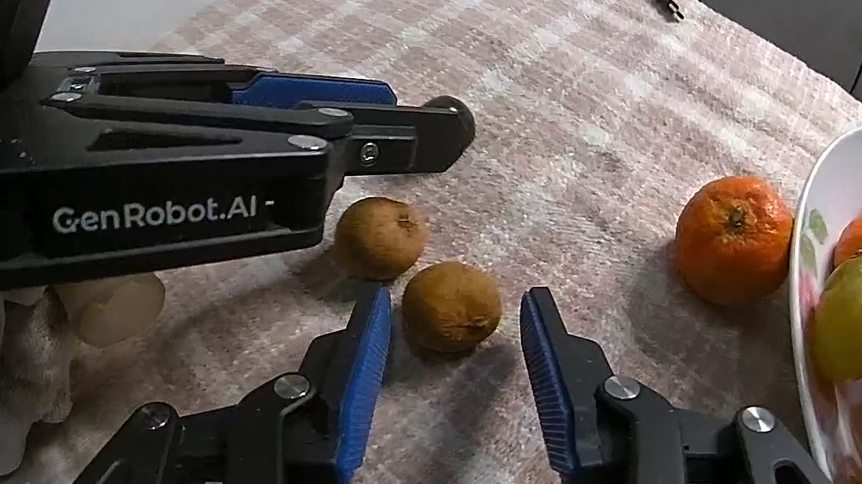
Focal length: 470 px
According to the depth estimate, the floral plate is 0.12 meters from the camera.
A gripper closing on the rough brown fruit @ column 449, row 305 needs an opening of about 0.03 meters.
